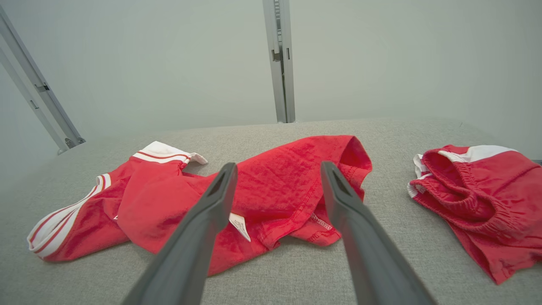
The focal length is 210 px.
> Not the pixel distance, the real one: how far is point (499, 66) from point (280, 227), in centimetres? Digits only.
86.7
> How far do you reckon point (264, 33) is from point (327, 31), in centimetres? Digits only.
20.1
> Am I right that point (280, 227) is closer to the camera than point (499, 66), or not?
Yes
